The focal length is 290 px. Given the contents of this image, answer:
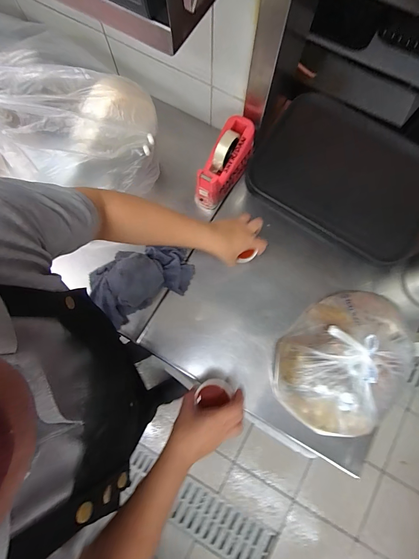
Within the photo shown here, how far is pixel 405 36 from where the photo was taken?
4.505 feet

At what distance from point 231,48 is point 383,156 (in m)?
0.454

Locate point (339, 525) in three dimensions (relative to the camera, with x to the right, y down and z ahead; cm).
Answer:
(58.0, 109.6, 127.6)

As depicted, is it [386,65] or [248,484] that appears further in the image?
[386,65]

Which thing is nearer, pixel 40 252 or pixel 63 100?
pixel 40 252

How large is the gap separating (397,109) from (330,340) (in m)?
1.726

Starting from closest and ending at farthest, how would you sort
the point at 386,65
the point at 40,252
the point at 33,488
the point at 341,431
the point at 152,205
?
the point at 33,488, the point at 40,252, the point at 152,205, the point at 341,431, the point at 386,65

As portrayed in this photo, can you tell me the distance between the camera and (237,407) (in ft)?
1.632

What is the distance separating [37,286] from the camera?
280 mm

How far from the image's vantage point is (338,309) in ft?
1.996

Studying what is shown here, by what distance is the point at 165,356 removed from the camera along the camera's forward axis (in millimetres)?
661

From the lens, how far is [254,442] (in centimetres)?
136.6

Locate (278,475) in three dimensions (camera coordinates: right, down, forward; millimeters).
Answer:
(320, 906, 1326)

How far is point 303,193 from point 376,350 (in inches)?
16.33

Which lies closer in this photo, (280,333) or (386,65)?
(280,333)

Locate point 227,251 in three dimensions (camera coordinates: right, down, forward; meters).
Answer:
(0.035, -0.054, 0.559)

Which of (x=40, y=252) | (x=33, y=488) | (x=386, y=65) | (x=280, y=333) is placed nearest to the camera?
(x=33, y=488)

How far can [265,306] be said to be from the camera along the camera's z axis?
2.234 ft

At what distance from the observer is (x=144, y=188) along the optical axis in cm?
67.8

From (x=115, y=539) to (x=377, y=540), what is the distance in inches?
59.16

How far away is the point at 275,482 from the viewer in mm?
1332

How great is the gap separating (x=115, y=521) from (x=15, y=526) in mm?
275

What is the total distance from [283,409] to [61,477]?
0.494m
